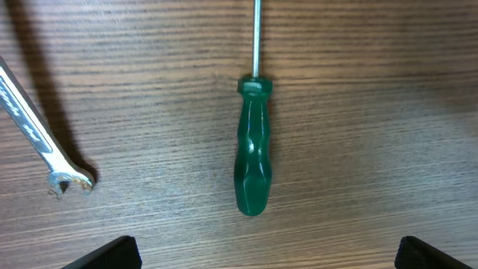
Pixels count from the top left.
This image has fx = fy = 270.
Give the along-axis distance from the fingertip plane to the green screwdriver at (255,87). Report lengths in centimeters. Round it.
5
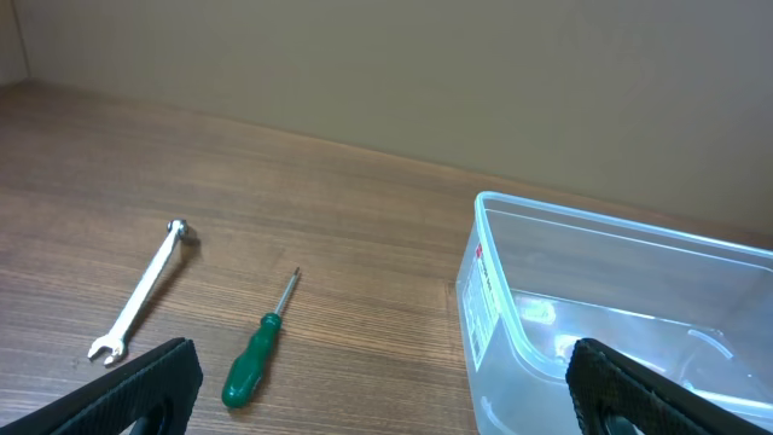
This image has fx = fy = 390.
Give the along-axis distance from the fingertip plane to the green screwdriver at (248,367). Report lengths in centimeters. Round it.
11
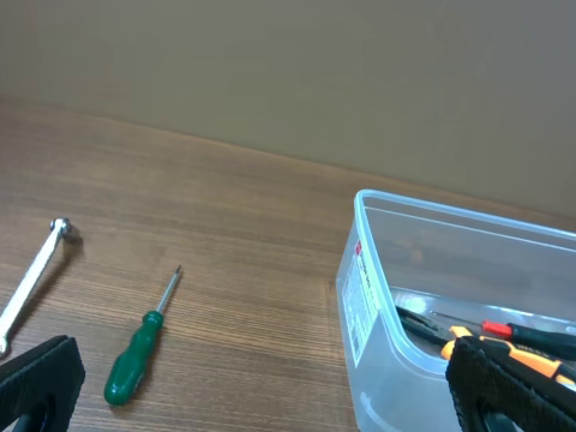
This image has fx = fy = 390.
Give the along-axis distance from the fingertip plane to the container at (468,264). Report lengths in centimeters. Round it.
25
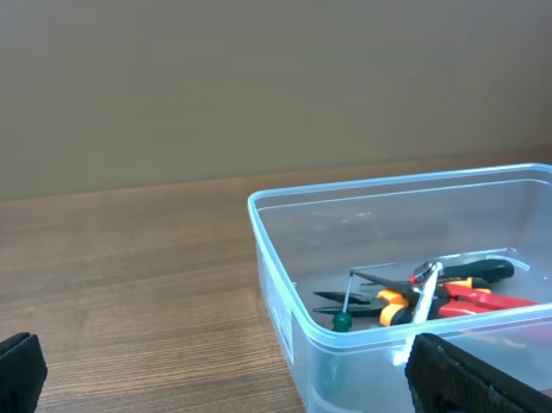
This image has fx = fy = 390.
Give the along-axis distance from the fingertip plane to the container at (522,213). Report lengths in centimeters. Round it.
29
